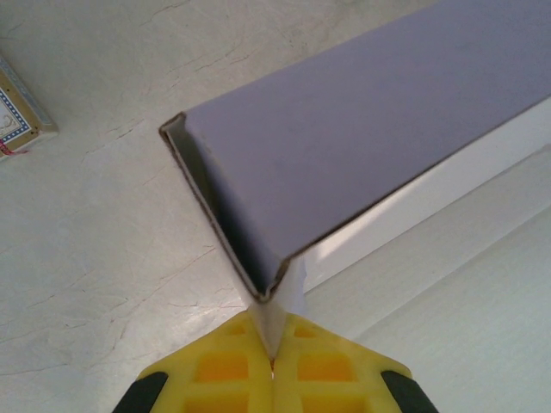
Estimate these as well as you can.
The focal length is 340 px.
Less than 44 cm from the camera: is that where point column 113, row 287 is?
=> yes
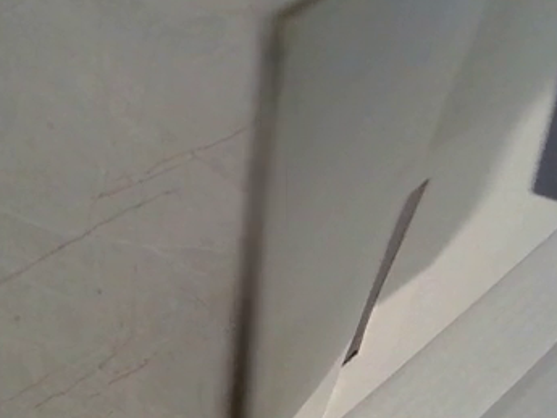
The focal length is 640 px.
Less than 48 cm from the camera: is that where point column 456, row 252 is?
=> yes
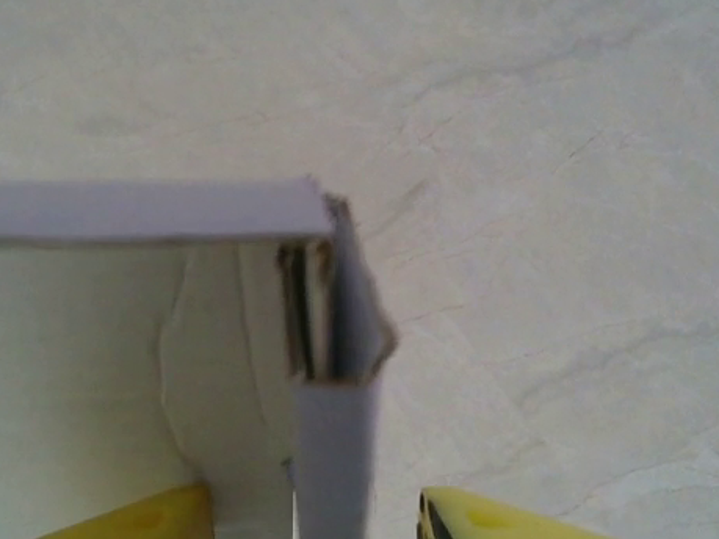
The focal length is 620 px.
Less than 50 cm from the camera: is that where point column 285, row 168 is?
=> yes
